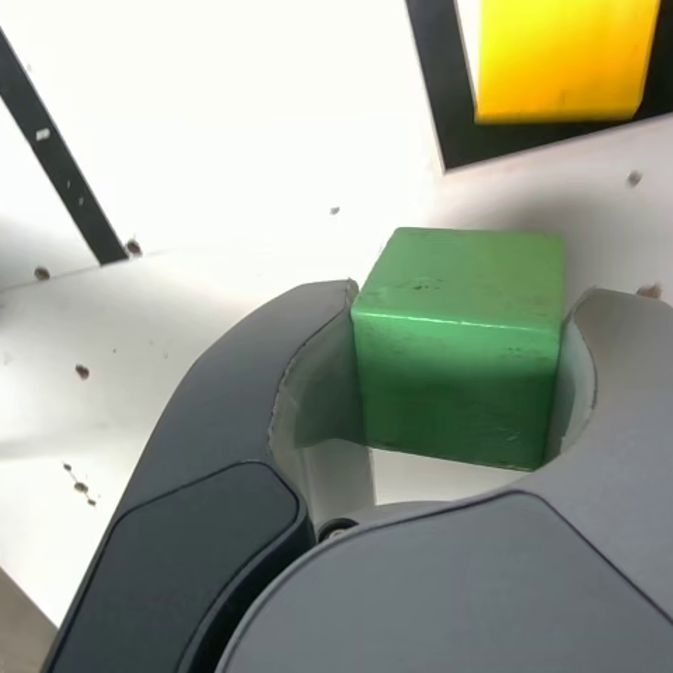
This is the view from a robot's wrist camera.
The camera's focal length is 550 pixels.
Toward the narrow black strip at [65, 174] in the image: is the green cube at [457, 309] moved up or down?
=> up
Which direction, right or left, gets the green cube at [457, 309] over to the narrow black strip?
=> left
Measured from the camera, is the narrow black strip closer or farther than the green cube at [457, 309]?
=> farther
With fingers that open to 2 centimetres, is the green cube at [457, 309] narrow enough for the gripper to close around it? Reply YES or NO.
=> NO
